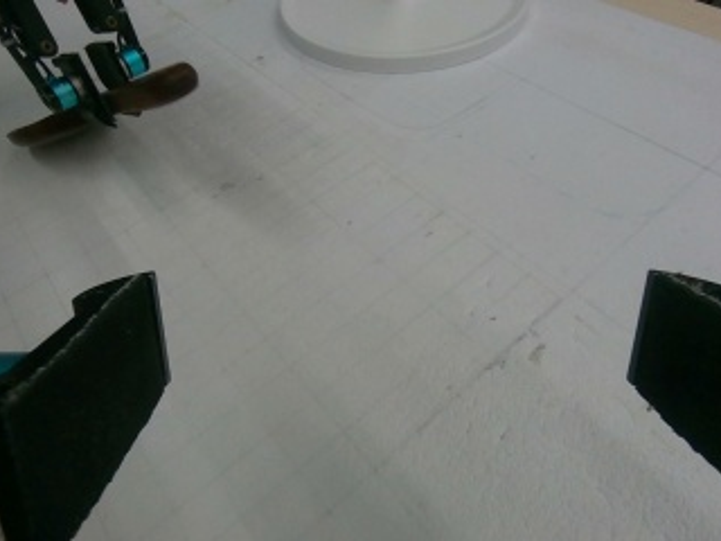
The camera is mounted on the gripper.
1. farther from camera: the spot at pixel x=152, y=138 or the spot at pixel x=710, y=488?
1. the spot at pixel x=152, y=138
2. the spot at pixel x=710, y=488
1. the spot at pixel x=152, y=138
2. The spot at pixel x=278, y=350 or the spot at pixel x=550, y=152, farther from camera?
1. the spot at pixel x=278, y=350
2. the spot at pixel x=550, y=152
2. the spot at pixel x=550, y=152
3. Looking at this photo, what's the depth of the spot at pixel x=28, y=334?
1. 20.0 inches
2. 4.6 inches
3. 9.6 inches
3. 9.6 inches
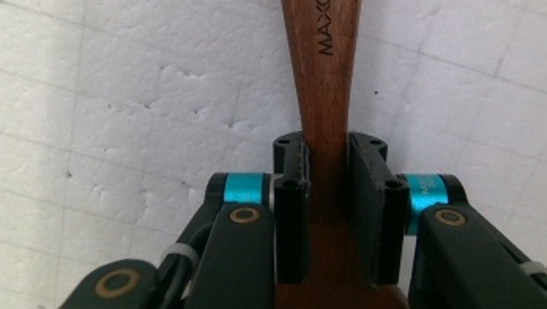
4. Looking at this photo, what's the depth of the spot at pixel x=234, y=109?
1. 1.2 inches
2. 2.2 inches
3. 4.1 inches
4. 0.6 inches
3. 4.1 inches
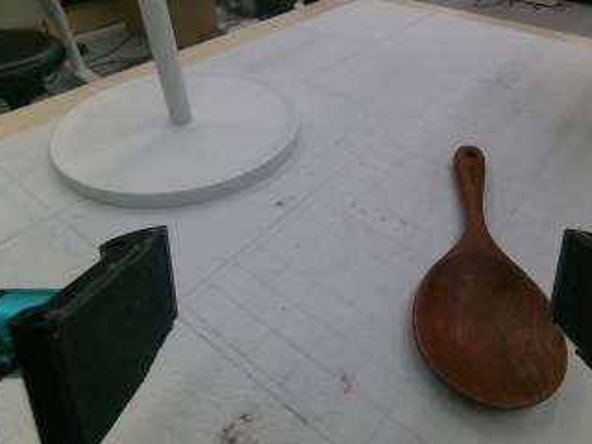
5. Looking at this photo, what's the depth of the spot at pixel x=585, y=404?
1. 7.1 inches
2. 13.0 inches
1. 7.1 inches
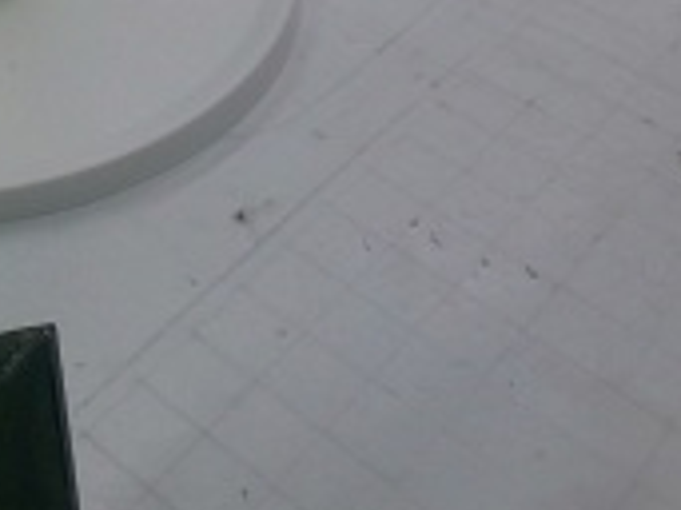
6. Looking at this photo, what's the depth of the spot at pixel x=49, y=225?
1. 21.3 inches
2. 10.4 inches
2. 10.4 inches
